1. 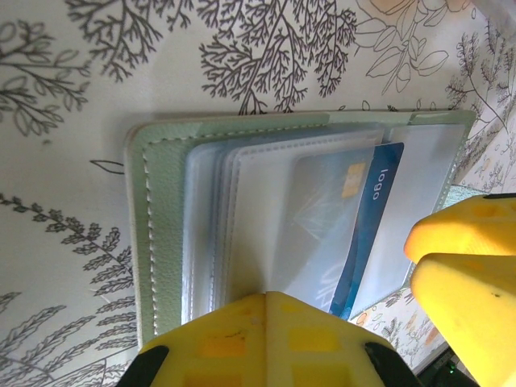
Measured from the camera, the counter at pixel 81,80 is 2.1 inches away.
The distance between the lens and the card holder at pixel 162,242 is 2.8 inches.
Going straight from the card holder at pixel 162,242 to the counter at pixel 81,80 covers 1.4 inches.
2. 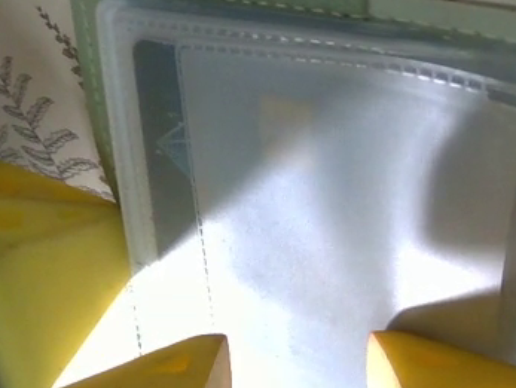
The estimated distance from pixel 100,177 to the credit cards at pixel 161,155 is 1.3 inches.
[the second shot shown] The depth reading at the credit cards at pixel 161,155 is 4.3 inches.
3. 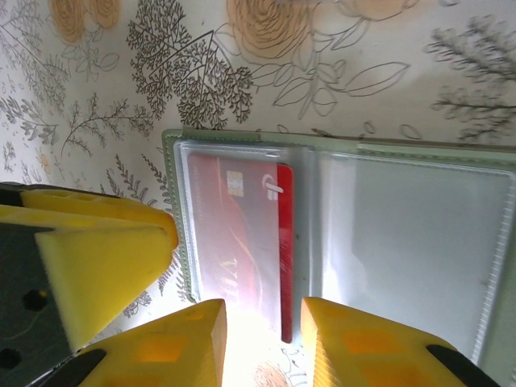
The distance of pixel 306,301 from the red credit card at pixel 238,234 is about 2.4 inches.
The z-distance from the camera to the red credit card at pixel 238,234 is 5.6 inches.
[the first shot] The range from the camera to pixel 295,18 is 3.0 inches.
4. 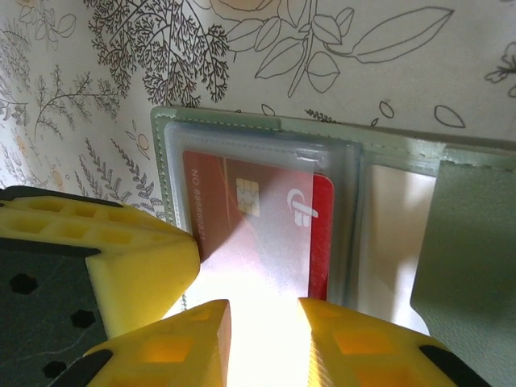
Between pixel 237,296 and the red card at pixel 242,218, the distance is 1.3 inches.
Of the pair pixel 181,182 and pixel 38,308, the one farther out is pixel 181,182.
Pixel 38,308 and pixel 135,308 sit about 1.0 inches from each other.
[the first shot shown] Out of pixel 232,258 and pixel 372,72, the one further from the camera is pixel 372,72.
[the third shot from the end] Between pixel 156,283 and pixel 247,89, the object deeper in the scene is pixel 156,283.
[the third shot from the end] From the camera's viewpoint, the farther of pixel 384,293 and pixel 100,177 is pixel 100,177.
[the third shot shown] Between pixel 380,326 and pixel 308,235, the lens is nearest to pixel 380,326.
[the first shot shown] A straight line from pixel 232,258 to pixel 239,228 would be 0.3 inches long.
